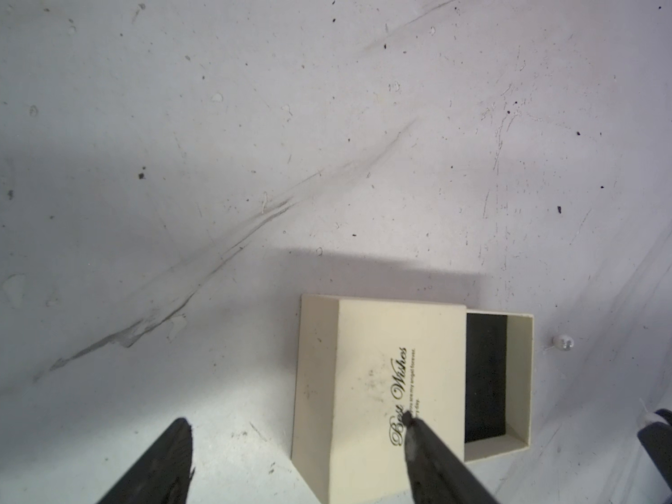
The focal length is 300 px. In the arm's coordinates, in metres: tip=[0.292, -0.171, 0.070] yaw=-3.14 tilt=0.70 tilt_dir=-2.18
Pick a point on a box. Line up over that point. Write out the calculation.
Box: pixel (388, 357)
Spot straight below the gripper: (254, 387)
Error right in the image ≈ 0.051 m
Error up in the image ≈ 0.015 m
Image right, in the arm's axes = (cos(yaw), sin(yaw)) = (cos(-3.14), sin(-3.14)) = (-1.000, -0.002)
Image up, in the arm's axes = (-sin(yaw), cos(yaw)) = (0.002, -1.000)
Move = error right × image right + error up × image up = 0.051 × (-1.000, -0.002) + 0.015 × (0.002, -1.000) = (-0.051, -0.015) m
Target = tip + move = (0.292, -0.171) + (-0.051, -0.015) = (0.241, -0.186) m
Distance to move = √((-0.051)² + (-0.015)²) = 0.053 m
Already lined up (within 0.02 m)? 0.053 ≥ 0.02, so no
